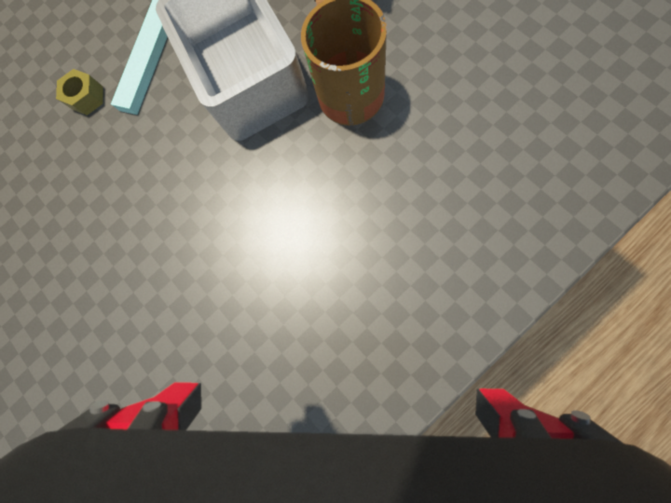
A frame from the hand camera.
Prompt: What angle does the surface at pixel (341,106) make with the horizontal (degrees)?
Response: 89 degrees

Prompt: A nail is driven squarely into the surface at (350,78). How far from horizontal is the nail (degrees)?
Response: 0 degrees

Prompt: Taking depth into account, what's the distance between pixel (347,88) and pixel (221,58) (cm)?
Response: 11.4 centimetres

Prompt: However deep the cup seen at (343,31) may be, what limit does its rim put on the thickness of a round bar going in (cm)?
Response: 4.1 centimetres

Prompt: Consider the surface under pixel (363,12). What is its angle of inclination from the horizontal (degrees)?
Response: 90 degrees

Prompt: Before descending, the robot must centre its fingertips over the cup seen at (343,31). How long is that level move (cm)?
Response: 17.6 centimetres

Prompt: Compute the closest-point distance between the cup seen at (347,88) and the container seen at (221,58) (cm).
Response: 0.7 centimetres

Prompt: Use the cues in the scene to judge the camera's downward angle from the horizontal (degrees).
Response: 78 degrees

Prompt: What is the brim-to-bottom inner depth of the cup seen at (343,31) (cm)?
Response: 5.3 centimetres

